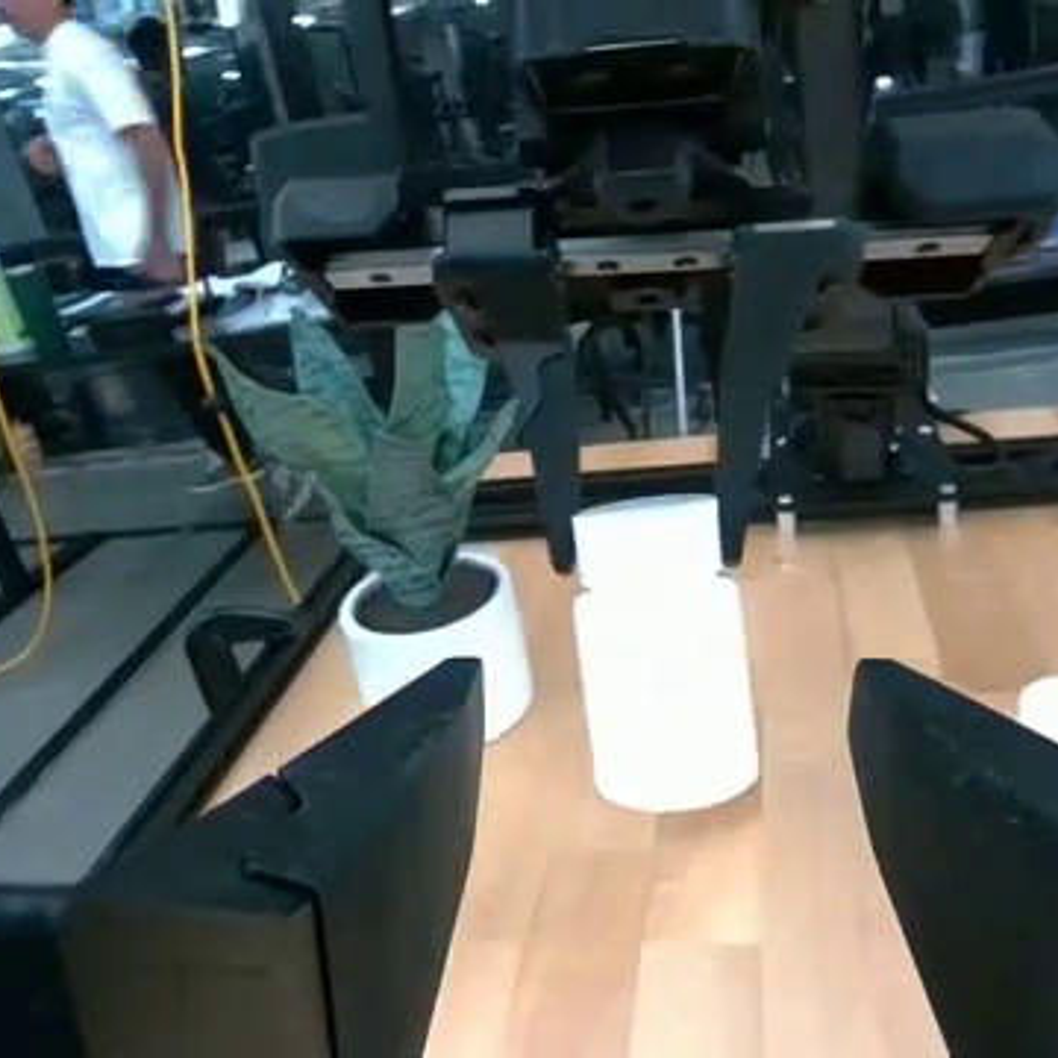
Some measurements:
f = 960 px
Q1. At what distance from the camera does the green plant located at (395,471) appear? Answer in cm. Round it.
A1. About 43 centimeters.

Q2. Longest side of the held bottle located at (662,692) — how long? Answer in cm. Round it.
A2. About 7 centimeters.

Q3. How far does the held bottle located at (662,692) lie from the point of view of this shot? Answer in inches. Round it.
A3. About 9 inches.

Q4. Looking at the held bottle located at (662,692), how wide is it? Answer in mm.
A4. About 39 millimeters.

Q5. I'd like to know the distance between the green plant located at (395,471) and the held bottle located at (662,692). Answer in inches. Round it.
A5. About 10 inches.

